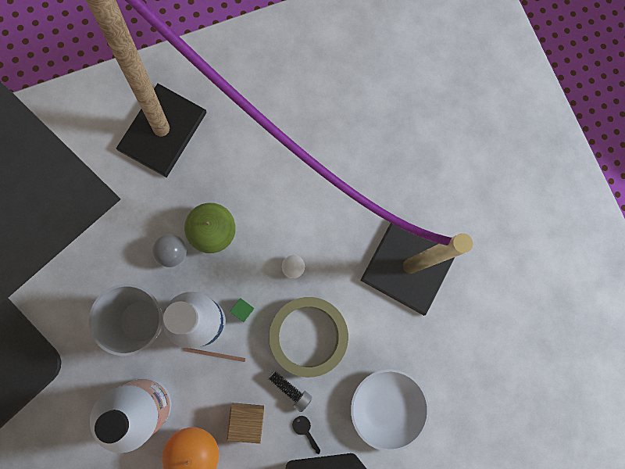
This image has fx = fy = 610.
**Question:** I'm checking: the bowl at (390, 410) further than 17 inches from the camera? (Y/N)
**Answer:** Y.

**Question:** I'm checking: the bottle at (193, 320) further than 10 inches from the camera? (Y/N)
**Answer:** Y.

**Question:** I'm checking: the spot at pixel (276, 193) further than 20 inches from the camera? (Y/N)
**Answer:** Y.

**Question:** I'm checking: the spot at pixel (199, 145) further than 10 inches from the camera? (Y/N)
**Answer:** Y.

